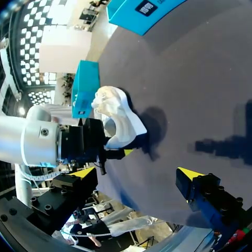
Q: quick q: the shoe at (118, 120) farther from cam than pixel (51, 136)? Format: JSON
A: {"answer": true}
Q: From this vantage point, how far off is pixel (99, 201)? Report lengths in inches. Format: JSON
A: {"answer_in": 156.2}
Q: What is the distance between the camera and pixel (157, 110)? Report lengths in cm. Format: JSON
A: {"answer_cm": 28.3}
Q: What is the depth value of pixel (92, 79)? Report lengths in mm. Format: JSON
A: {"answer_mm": 635}
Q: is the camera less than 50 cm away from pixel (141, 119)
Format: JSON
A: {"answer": true}
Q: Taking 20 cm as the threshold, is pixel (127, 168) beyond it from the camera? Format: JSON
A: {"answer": true}
